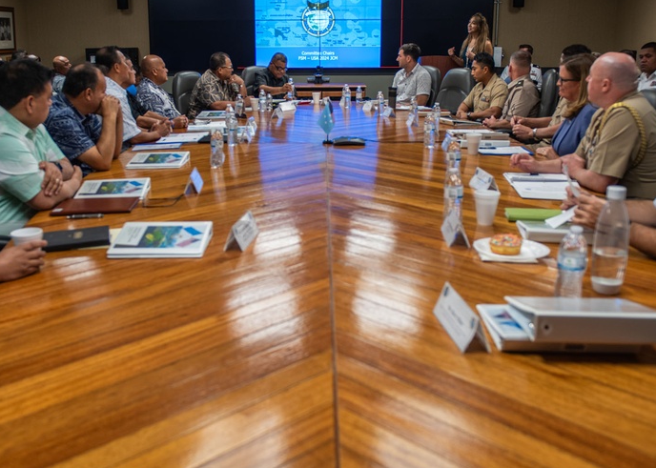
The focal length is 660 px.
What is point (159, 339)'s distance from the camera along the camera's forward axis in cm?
142

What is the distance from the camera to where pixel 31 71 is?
2.51 m

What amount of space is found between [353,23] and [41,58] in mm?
5131

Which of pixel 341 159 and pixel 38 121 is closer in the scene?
pixel 38 121

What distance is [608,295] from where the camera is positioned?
1.70m

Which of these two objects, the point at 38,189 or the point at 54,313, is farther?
the point at 38,189

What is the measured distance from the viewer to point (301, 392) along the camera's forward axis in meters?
1.22

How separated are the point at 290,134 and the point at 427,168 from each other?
1.48 meters

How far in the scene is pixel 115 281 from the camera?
5.72 feet

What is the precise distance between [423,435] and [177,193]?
1860 millimetres

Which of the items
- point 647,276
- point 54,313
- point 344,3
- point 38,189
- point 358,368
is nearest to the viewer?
point 358,368

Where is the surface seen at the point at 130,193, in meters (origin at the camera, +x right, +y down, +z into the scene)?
(-0.80, -0.16, 2.62)

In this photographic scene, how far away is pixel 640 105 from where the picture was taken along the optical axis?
280 centimetres

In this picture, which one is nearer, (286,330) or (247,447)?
(247,447)

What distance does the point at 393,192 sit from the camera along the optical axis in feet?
9.13

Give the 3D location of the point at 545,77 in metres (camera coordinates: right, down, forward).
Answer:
(2.05, -1.48, 6.30)

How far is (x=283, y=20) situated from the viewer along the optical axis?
412 inches

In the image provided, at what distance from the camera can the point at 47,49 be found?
34.5 ft

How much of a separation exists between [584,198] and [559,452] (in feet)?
4.08

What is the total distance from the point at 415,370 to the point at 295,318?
1.10ft

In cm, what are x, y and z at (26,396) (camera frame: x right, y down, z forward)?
(-55, 30, 119)

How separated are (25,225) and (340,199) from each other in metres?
1.22

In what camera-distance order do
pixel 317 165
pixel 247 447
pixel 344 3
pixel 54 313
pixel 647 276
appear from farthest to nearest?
pixel 344 3, pixel 317 165, pixel 647 276, pixel 54 313, pixel 247 447
